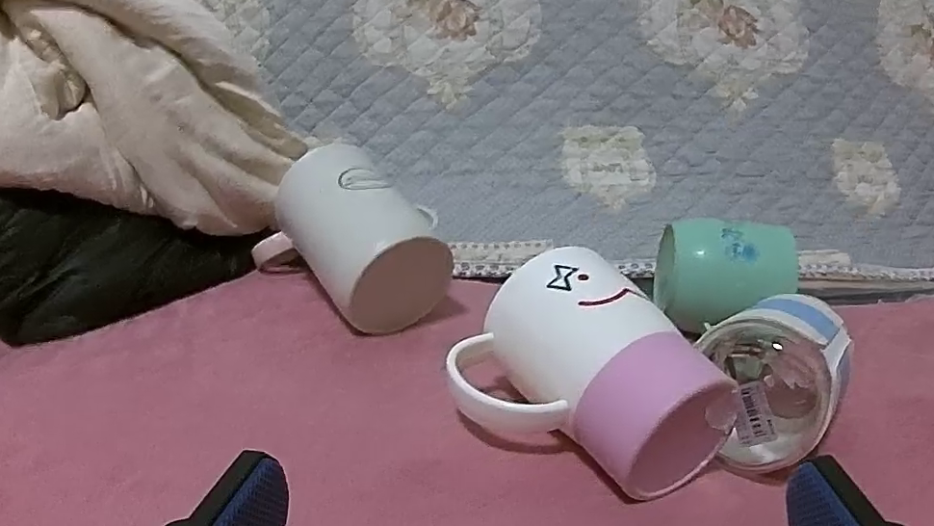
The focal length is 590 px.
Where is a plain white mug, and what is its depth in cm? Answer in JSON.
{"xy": [363, 245], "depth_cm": 32.4}
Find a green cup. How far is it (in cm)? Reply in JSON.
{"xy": [724, 259], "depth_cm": 38.5}
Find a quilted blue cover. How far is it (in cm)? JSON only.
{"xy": [633, 95], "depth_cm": 56.6}
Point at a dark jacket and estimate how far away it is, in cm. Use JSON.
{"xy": [55, 269], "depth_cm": 28.7}
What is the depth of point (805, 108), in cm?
56.8
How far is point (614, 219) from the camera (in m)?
0.54
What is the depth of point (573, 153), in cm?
56.1
